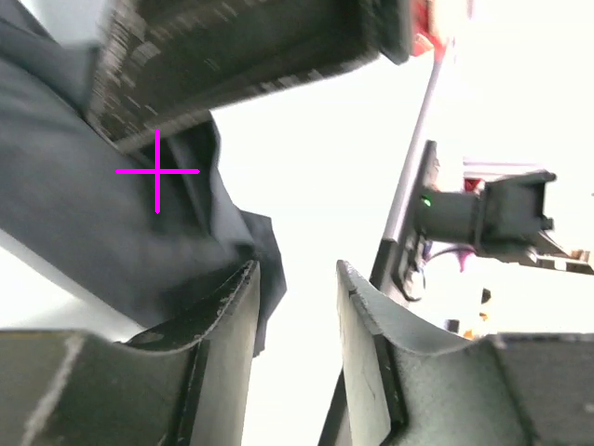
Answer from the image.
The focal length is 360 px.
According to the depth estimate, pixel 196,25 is 84 mm from the camera.
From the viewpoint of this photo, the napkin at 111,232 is 112 mm away.
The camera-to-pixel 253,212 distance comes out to 172 mm.
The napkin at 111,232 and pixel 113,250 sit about 6 mm from each other.
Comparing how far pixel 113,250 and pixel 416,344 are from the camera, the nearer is pixel 416,344.
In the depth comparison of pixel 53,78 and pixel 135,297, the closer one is pixel 53,78.
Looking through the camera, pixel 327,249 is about 249 mm away.
